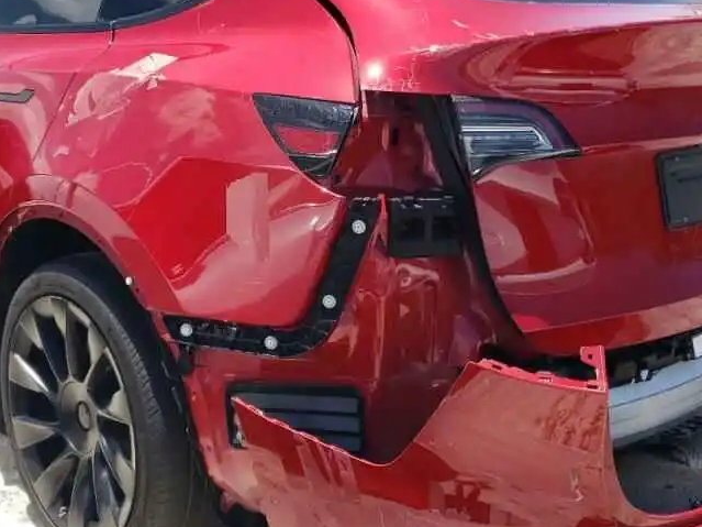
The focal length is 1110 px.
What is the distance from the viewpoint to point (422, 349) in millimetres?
2014

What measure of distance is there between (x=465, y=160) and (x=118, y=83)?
84 centimetres

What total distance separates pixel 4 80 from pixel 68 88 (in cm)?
31

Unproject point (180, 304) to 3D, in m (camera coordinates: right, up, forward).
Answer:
(-0.34, -0.08, 2.21)

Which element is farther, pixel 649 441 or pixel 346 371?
pixel 649 441

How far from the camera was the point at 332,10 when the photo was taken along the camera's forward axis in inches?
83.2

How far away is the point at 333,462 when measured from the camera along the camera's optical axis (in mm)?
1963

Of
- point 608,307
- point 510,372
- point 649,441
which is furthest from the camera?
point 649,441

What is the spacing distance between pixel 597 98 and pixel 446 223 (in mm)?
386

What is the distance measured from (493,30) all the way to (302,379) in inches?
28.7

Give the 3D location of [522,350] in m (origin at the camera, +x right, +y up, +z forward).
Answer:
(0.31, -0.16, 2.06)

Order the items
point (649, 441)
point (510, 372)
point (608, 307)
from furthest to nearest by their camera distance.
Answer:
point (649, 441)
point (608, 307)
point (510, 372)

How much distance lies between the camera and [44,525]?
9.22 feet

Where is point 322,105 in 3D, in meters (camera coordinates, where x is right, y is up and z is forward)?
(-0.05, 0.29, 2.00)

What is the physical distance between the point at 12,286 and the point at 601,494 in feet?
5.43

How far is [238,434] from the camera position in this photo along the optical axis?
216cm

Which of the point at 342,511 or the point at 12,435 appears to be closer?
the point at 342,511

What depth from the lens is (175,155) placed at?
2.21m

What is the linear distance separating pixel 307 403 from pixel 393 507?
0.86 feet

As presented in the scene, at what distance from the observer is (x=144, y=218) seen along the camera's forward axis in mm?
2254

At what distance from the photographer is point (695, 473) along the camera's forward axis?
102 inches

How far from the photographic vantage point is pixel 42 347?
267 centimetres

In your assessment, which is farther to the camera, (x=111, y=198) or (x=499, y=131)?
(x=111, y=198)
